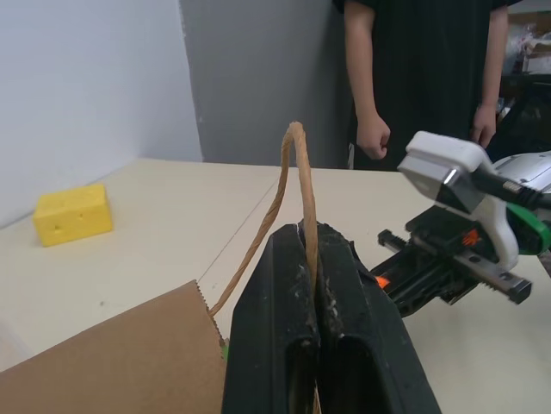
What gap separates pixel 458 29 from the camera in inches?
33.54

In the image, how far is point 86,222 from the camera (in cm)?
52.6

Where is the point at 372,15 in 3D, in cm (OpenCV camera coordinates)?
(24.7, -48.8, 85.2)

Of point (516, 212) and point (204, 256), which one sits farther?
point (204, 256)

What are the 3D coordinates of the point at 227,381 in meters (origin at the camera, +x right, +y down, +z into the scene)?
(-0.008, 0.028, 0.055)

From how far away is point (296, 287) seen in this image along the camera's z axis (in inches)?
2.50

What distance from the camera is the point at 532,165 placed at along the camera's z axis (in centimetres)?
22.4

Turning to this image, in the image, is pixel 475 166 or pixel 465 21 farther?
pixel 465 21

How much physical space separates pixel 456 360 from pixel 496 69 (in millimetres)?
928

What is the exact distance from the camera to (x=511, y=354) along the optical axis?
0.953 feet

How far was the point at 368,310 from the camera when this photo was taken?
0.198ft

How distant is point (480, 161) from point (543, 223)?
0.075 metres

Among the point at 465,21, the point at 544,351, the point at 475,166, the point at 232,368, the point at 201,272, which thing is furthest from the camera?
the point at 465,21

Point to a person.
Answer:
(422, 78)

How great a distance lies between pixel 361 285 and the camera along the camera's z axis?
0.065 meters

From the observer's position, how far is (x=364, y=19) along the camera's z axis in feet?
2.783

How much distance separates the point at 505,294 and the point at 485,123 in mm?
908

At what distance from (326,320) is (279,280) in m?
0.011
